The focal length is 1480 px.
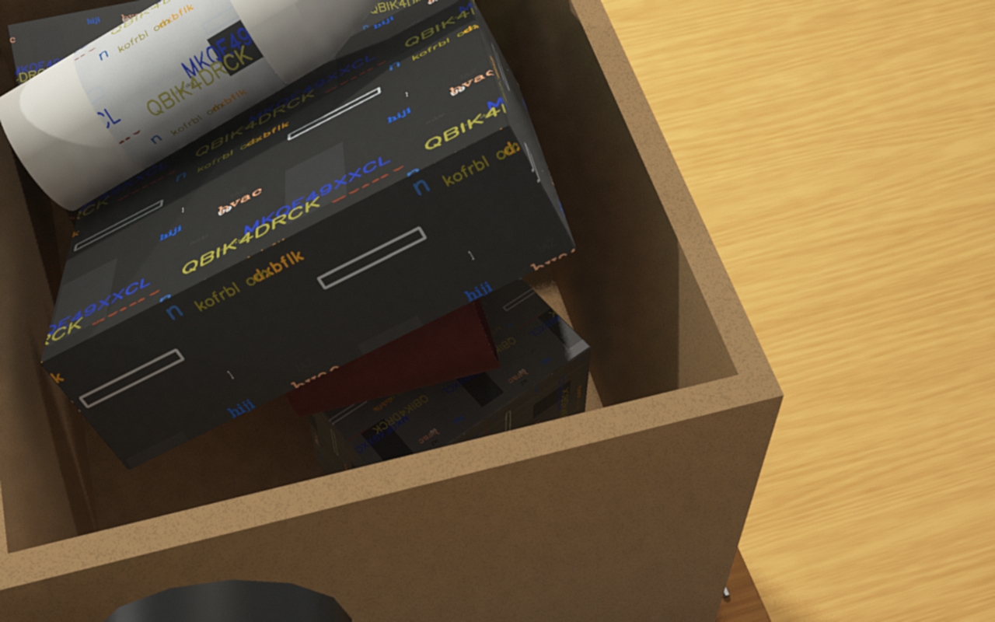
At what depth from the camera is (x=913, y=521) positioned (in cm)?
167.5

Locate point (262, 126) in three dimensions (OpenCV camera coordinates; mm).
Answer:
(-107, -84, 677)

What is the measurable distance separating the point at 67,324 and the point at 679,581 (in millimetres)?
293

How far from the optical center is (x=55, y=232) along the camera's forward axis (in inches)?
34.50

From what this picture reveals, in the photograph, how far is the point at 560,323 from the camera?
750 mm

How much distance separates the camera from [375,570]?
1.906 feet

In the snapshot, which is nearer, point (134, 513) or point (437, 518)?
point (437, 518)

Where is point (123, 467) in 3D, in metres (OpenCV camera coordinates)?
(-0.198, 0.083, 0.786)

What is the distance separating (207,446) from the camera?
79.4cm

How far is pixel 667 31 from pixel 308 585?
5.435 ft

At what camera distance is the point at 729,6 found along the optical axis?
7.055 ft

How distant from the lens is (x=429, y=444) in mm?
710

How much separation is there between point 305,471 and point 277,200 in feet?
0.728

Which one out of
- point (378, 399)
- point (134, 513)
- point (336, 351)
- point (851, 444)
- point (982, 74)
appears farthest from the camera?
point (982, 74)

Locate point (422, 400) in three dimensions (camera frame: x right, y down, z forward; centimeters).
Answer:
(-3.7, 4.3, 72.4)

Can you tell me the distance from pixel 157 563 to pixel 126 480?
26.5 cm

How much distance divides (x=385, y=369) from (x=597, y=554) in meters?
0.132

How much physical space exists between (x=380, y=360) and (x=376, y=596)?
0.122 meters

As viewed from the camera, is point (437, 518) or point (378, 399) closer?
point (437, 518)

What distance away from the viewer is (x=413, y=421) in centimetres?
71.7

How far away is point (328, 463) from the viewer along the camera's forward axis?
0.767 meters

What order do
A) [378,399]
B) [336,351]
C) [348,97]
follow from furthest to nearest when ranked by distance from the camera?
[378,399], [348,97], [336,351]
